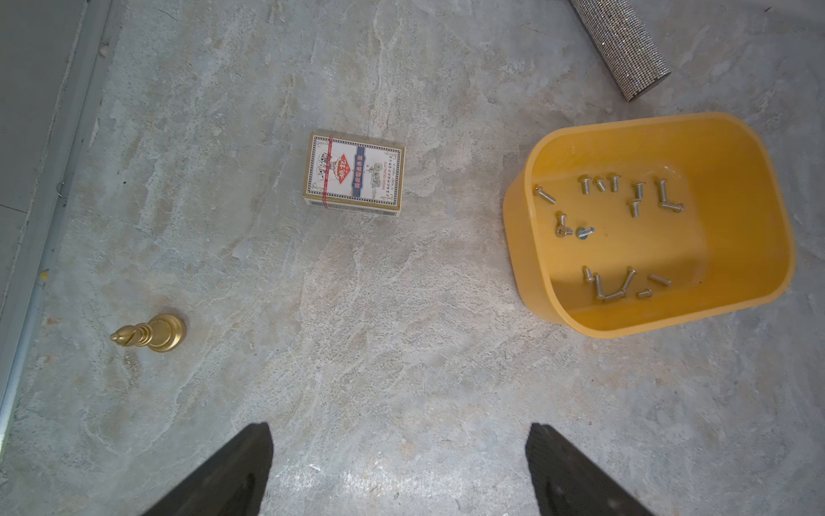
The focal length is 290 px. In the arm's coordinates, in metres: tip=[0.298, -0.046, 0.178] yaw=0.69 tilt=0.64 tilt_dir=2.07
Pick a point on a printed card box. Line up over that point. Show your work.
Printed card box: at (354, 170)
Where the gripper would land: (375, 361)
Error right in the image ≈ -0.022 m
Error up in the image ≈ 0.157 m
Image right, in the arm's axes = (cos(yaw), sin(yaw)) = (cos(0.69), sin(0.69)) = (0.771, 0.637)
Image up, in the arm's axes = (-sin(yaw), cos(yaw)) = (-0.637, 0.771)
Move = error right × image right + error up × image up = -0.022 × (0.771, 0.637) + 0.157 × (-0.637, 0.771) = (-0.117, 0.107) m
Target = tip + move = (0.298, -0.046) + (-0.117, 0.107) = (0.181, 0.061) m
Distance to move = √((-0.117)² + 0.107²) = 0.159 m
Lined up before moving (within 0.02 m)? 0.159 ≥ 0.02, so no
